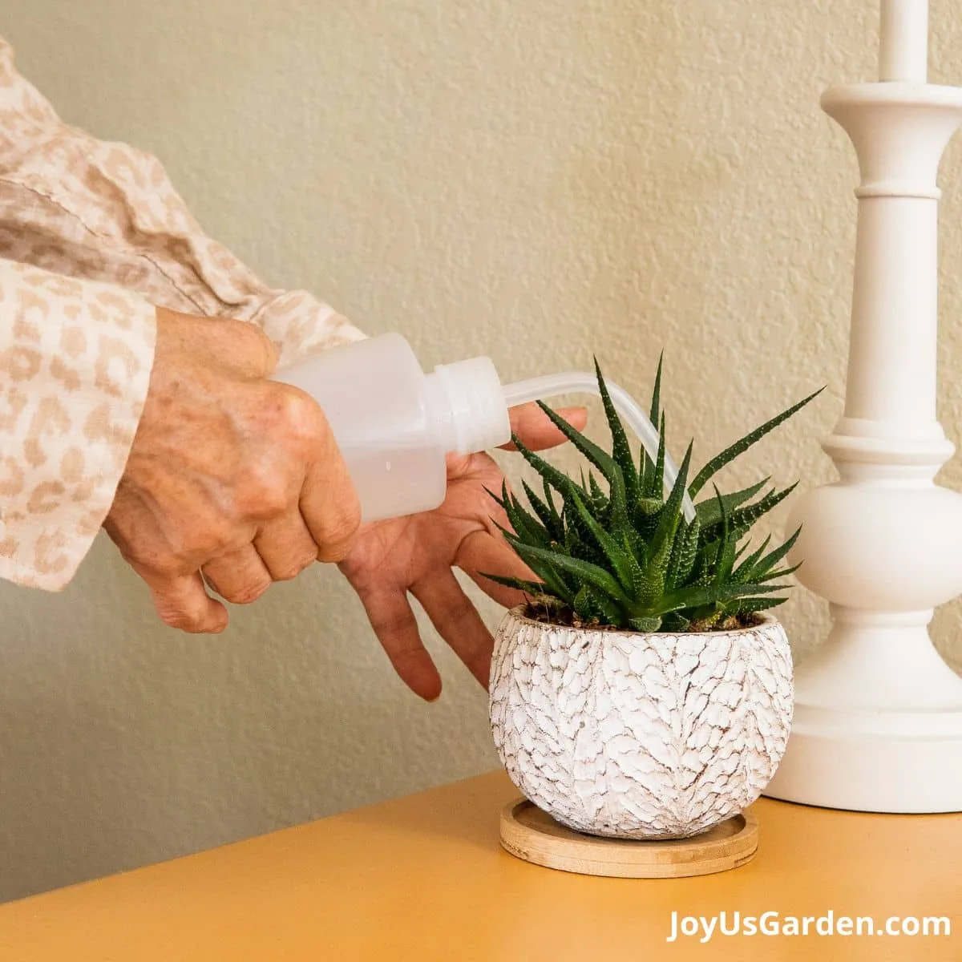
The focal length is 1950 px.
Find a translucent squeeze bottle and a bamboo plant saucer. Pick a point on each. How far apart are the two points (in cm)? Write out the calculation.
Translucent squeeze bottle: at (427, 418), depth: about 69.8 cm
Bamboo plant saucer: at (624, 852), depth: about 65.7 cm
Difference in the image plane: about 16.3 cm
Depth difference = 69.8 - 65.7 = 4.1 cm
Straight-line distance = sqrt(difference in the image plane^2 + depth difference^2) = sqrt(16.3^2 + 4.1^2) = 16.8 cm
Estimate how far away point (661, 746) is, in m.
0.64
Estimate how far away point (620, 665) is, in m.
0.64
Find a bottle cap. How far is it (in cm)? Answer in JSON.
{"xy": [470, 405], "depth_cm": 69.7}
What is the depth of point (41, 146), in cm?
83.9
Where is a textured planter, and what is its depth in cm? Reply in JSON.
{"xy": [640, 723], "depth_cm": 64.1}
